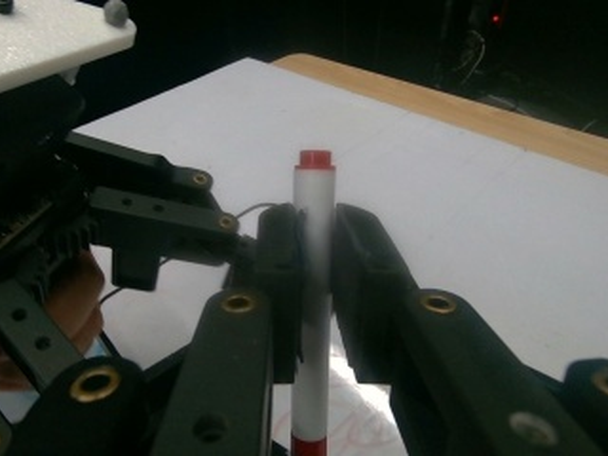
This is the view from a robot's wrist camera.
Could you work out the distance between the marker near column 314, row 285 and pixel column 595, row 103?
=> ~180.6 cm
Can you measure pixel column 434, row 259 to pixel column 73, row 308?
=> ~22.4 cm
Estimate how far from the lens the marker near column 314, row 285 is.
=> ~9.8 cm
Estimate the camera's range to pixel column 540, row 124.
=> ~44.6 cm
